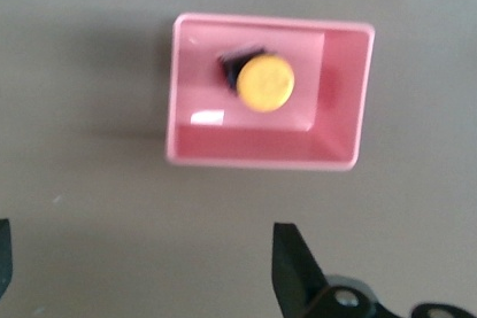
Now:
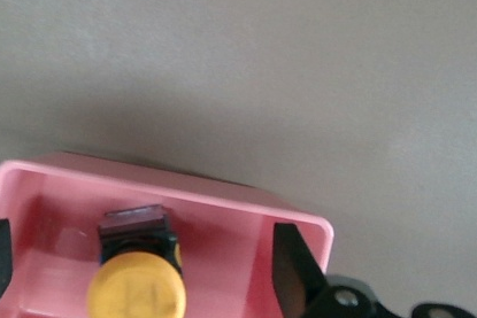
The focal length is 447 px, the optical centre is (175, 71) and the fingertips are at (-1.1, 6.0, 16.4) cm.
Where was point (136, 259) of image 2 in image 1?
[262, 58]
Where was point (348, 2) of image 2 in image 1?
out of view
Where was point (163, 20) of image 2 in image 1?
out of view
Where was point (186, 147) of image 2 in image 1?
[268, 5]
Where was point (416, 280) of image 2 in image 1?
[428, 75]
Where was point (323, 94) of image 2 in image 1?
out of view
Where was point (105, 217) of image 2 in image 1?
[223, 57]
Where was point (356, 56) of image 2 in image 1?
out of view
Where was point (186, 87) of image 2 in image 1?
out of view
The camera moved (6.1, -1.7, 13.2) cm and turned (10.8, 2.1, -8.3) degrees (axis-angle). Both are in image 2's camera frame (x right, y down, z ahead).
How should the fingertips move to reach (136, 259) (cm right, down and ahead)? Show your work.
In image 1: (262, 58)
Lens distortion: small
Corrected for the turn = (262, 58) rotated by (-10.8, -2.1, 8.3) degrees = (241, 154)
Shift in x = 241 - 136 = 105 px
Pixels from centre = 241 - 175 = 66 px
Depth = (focal length * move right - pixels from centre * move ahead) / shift = (447 * 6.1 - 66 * 13.2) / 105 = (2726.7 - 871.2) / 105 = 1855.5 / 105 = 17.7 cm
Right of the camera = (x - centre x) * depth / focal length = (136 - 175) * 17.7 / 447 = -1.5 cm
Down from the camera = (y - centre y) * depth / focal length = (259 - 71) * 17.7 / 447 = 7.4 cm
Offset = (right, down, depth) - fingertips = (-1.5, 7.4, 17.7) - (-1.1, 6.0, 16.4) = (-0.4, 1.4, 1.3) cm
Between the fingers? maybe
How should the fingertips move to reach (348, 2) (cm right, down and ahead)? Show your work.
In image 1: out of view, so can't triangulate
Estimated depth: about 26.2 cm
Right of the camera = (x - centre x) * depth / focal length = (348 - 175) * 26.2 / 447 = 10.1 cm
Down from the camera = (y - centre y) * depth / focal length = (2 - 71) * 26.2 / 447 = -4.0 cm
Offset = (right, down, depth) - fingertips = (10.1, -4.0, 26.2) - (-1.1, 6.0, 16.4) = (11.2, -10.0, 9.8) cm
Between the fingers? no
